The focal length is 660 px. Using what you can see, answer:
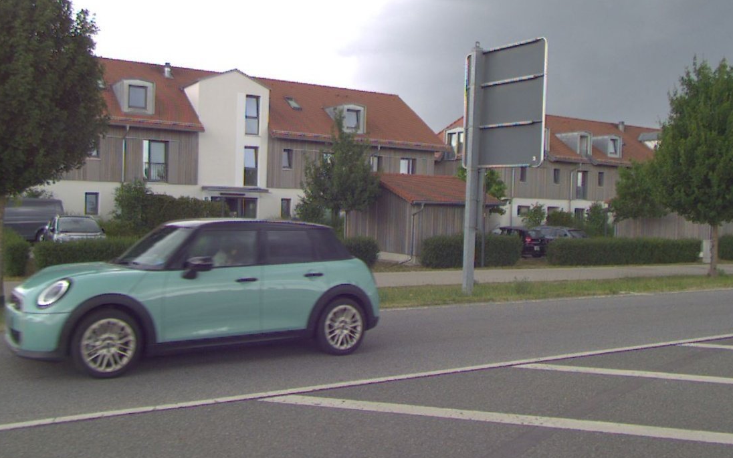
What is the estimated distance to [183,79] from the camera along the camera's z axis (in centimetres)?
3879

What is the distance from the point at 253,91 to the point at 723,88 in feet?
76.9

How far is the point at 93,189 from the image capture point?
1302 inches

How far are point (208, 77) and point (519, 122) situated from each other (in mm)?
24552

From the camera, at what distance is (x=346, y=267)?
7.28m

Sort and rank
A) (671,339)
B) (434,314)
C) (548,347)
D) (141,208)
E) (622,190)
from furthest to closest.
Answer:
(622,190) → (141,208) → (434,314) → (671,339) → (548,347)

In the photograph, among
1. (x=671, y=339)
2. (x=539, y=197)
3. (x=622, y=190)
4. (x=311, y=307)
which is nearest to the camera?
(x=311, y=307)

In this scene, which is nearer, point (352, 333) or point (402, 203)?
point (352, 333)

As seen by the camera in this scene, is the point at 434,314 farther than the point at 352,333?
Yes

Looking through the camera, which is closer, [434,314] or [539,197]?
[434,314]

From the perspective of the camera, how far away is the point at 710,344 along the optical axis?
28.3ft

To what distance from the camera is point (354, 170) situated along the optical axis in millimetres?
27007

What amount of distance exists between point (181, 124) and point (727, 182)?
81.8 feet

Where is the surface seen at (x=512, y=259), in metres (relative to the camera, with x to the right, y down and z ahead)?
(5.92, 1.22, 27.87)

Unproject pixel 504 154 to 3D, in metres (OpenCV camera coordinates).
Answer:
(3.27, -1.73, 16.21)

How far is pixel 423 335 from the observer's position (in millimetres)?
8242

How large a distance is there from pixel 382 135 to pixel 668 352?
3568cm

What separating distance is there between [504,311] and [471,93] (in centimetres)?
755

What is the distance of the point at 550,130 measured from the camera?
2204 inches

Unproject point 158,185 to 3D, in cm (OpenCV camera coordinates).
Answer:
(-1131, -226, 3487)

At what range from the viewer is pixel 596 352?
7.82 meters

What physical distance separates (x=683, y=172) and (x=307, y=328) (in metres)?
21.2

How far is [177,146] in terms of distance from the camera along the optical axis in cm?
3528
